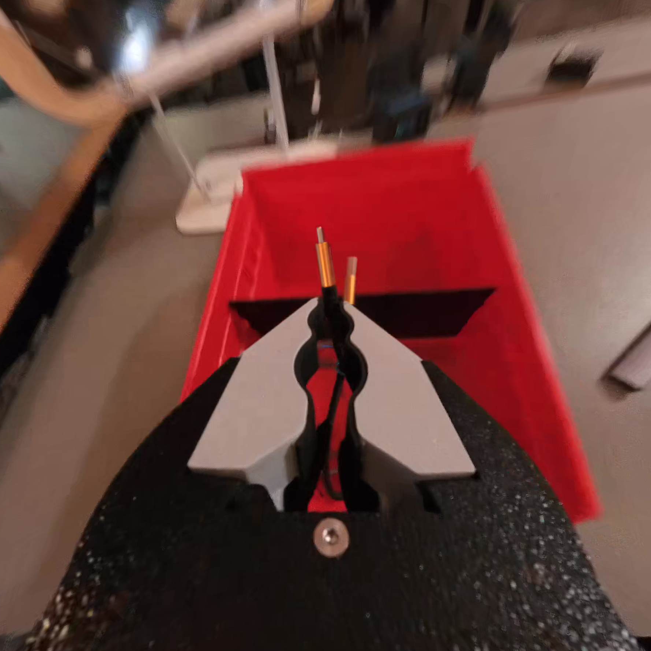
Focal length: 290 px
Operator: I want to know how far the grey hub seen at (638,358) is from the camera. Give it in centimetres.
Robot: Close to 24.4 centimetres.
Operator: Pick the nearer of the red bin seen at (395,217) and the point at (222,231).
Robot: The red bin seen at (395,217) is closest.
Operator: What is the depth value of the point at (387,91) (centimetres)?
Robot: It's 42.1 centimetres away.
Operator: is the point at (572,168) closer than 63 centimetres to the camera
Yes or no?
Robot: Yes
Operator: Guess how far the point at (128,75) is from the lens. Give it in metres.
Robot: That's 0.262 metres.
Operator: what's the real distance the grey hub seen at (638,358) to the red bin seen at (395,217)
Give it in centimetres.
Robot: Just about 24.8 centimetres.
